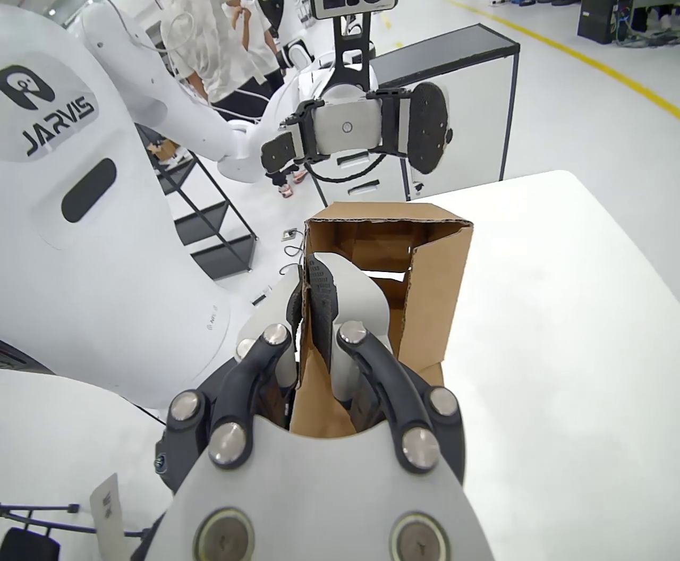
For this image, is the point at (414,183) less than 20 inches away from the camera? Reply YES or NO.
NO.
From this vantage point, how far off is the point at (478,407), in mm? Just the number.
402
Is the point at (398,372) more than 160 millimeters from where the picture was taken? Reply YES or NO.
NO.
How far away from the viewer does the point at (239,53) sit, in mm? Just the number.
1395
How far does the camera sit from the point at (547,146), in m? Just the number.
1.615
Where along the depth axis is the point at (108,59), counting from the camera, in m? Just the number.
0.277
